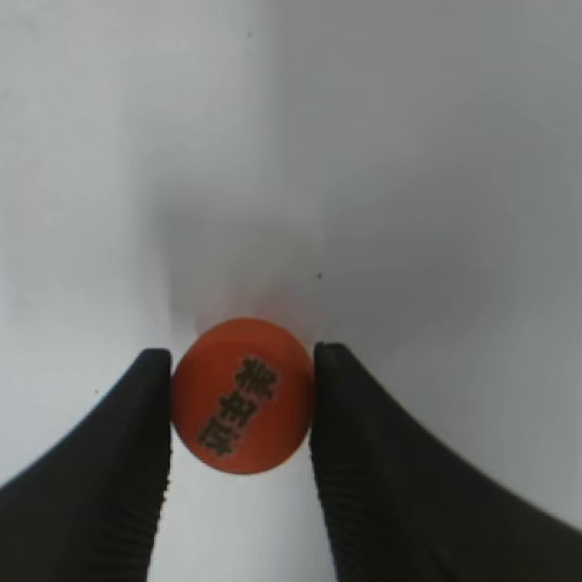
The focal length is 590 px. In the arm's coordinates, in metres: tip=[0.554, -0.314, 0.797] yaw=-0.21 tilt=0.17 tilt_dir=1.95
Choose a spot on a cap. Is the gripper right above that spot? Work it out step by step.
Cap: at (244, 394)
Going straight down, the gripper lands at: (243, 393)
Offset right in the image ≈ 0.001 m
Offset up in the image ≈ 0.004 m
Image right, in the arm's axes = (cos(yaw), sin(yaw)) = (cos(-0.21), sin(-0.21)) = (0.978, -0.208)
Image up, in the arm's axes = (-sin(yaw), cos(yaw)) = (0.208, 0.978)
Move = offset right * image right + offset up * image up = 0.001 * (0.978, -0.208) + 0.004 * (0.208, 0.978) = (0.002, 0.004) m
Target = tip + move = (0.554, -0.314) + (0.002, 0.004) = (0.556, -0.310) m
Length of the move = sqrt(0.002^2 + 0.004^2) = 0.004 m
Lined up (within 0.02 m)? 0.004 < 0.02, so yes
